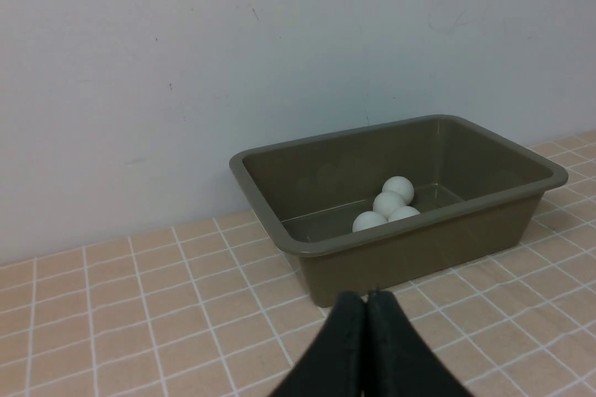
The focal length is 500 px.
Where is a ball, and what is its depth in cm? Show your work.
Pixel: (398, 185)
Endpoints: (387, 180), (413, 195)
Span in the image = sqrt((413 - 387)^2 + (195 - 180)^2) = 30 px
Actual span ≈ 3.7 cm
Depth = focal length * actual span / span in the image = 500 * 3.7 / 30 = 61.7 cm
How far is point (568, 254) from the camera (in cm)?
53.3
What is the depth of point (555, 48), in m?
0.735
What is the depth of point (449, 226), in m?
0.459
